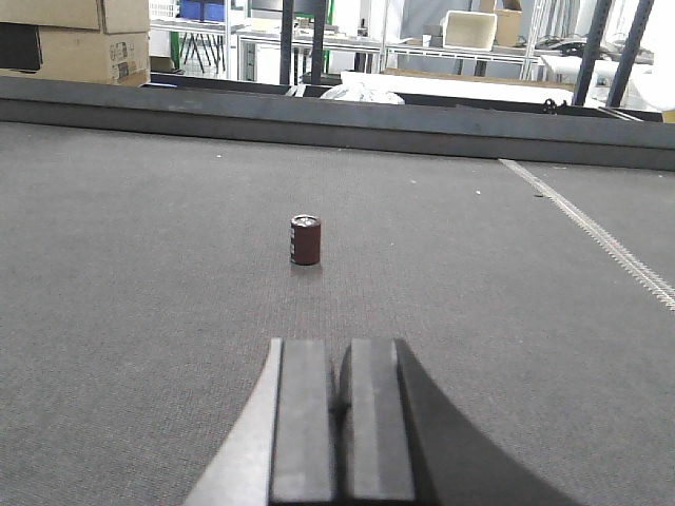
- camera depth of the ridged strip near column 591, row 228: 651 millimeters.
- the capacitor near column 305, row 240 depth: 489 millimeters.
- farther one between pixel column 69, row 281 and pixel column 362, row 258: Pixel column 362, row 258.
- depth at pixel column 208, row 173: 733 millimeters.
- depth at pixel column 529, row 487: 72 millimeters.
- dist the ridged strip near column 591, row 228 to the capacitor near column 305, row 240: 382 millimeters.
